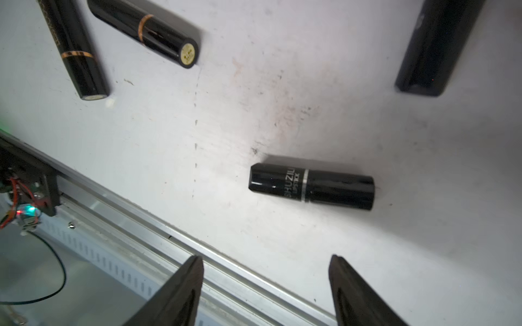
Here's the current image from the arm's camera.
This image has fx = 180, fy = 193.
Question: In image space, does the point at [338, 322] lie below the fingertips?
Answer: yes

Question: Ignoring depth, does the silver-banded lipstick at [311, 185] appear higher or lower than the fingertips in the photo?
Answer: higher

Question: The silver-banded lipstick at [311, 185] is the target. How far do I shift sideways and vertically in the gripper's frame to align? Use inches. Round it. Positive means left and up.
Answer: -1, 1

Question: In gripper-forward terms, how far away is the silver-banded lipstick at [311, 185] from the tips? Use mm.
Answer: 31

